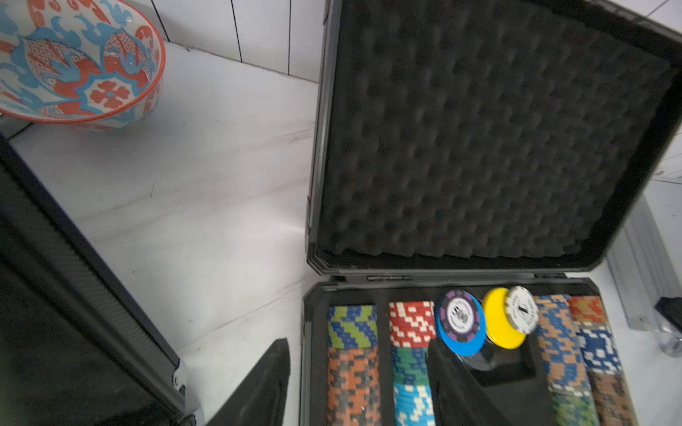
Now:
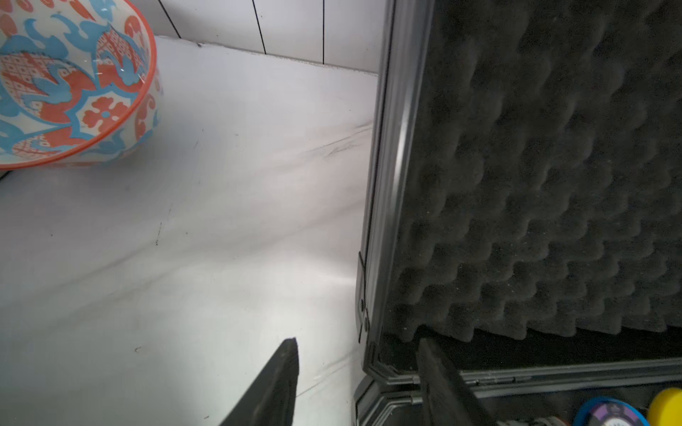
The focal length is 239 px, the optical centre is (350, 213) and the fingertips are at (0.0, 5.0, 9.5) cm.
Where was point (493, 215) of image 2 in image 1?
[387, 173]
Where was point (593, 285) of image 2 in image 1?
[454, 226]
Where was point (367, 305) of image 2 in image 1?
[310, 225]
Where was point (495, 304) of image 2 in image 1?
[393, 232]
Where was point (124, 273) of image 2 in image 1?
[124, 215]
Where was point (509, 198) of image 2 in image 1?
[395, 164]
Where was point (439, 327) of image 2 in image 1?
[358, 248]
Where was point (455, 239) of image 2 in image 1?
[365, 188]
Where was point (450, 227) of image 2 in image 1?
[362, 179]
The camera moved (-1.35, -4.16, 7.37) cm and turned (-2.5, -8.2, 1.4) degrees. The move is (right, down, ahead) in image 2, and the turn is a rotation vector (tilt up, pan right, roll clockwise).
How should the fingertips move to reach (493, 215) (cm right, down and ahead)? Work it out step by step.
In image 1: (387, 173)
Lens distortion: small
Corrected for the turn = (387, 173) rotated by (2.5, 8.2, -1.4) degrees = (422, 159)
Disparity in x = 422 - 493 = -71 px
Pixels from centre = 422 - 350 = 72 px
Depth = (focal length * move right - pixels from centre * move ahead) / disparity = (239 * (-1.35) - 72 * 7.37) / (-71) = (-322.65 - 530.64) / (-71) = -853.29 / (-71) = 12.0 cm
Right of the camera = (x - centre x) * depth / focal length = (493 - 350) * 12.0 / 239 = 7.2 cm
Down from the camera = (y - centre y) * depth / focal length = (215 - 213) * 12.0 / 239 = 0.1 cm
Offset = (right, down, depth) - fingertips = (7.2, 0.1, 12.0) - (0.0, 5.0, 9.5) = (7.2, -4.9, 2.5) cm
If I closed now, would that point be between the fingertips? no
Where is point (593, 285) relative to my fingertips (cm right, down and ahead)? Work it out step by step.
In image 1: (454, 226)
Lens distortion: small
Corrected for the turn = (454, 226) rotated by (2.5, 8.2, -1.4) degrees = (498, 213)
Disparity in x = 498 - 593 = -95 px
Pixels from centre = 498 - 350 = 148 px
Depth = (focal length * move right - pixels from centre * move ahead) / disparity = (239 * (-1.35) - 148 * 7.37) / (-95) = (-322.65 - 1090.76) / (-95) = -1413.41 / (-95) = 14.9 cm
Right of the camera ~ 15.2 cm
Down from the camera ~ 4.2 cm
Offset = (right, down, depth) - fingertips = (15.2, 4.2, 14.9) - (0.0, 5.0, 9.5) = (15.2, -0.8, 5.4) cm
If I closed now, would that point be between the fingertips? no
